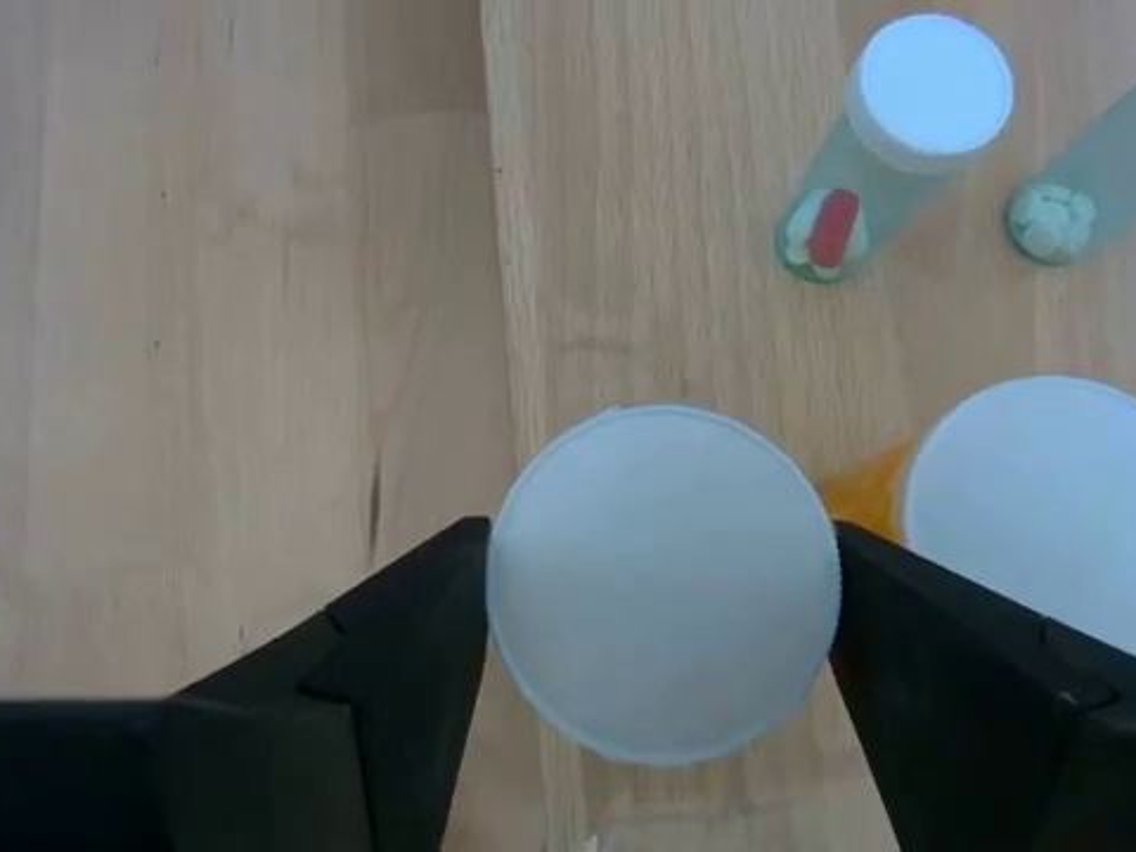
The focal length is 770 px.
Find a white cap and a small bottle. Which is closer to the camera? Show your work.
White cap: pixel (663, 557), depth ~ 9.7 cm
Small bottle: pixel (933, 81), depth ~ 12.7 cm
Comparison: 9.7 < 12.7
Closer to the camera: white cap
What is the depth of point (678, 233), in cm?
18.8
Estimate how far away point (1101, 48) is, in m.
0.200
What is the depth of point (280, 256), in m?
0.231
